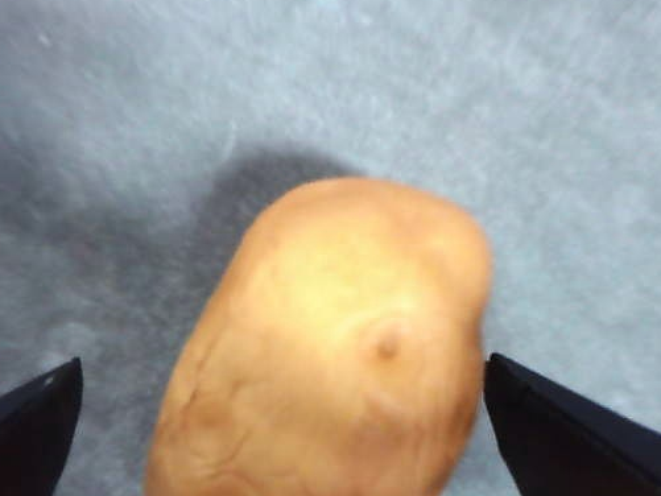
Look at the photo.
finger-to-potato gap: 2 cm
